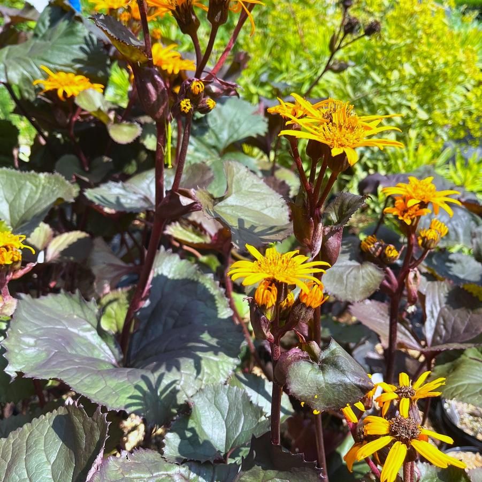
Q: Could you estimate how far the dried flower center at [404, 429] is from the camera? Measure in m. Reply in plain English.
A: The estimated depth of the dried flower center at [404, 429] from the camera is 0.445m.
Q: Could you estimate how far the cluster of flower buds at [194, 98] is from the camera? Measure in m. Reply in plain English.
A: The estimated depth of the cluster of flower buds at [194, 98] from the camera is 0.493m.
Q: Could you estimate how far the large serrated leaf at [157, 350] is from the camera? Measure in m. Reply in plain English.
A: The estimated depth of the large serrated leaf at [157, 350] from the camera is 0.619m.
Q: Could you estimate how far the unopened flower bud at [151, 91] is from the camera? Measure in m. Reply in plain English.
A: The estimated depth of the unopened flower bud at [151, 91] from the camera is 0.504m.
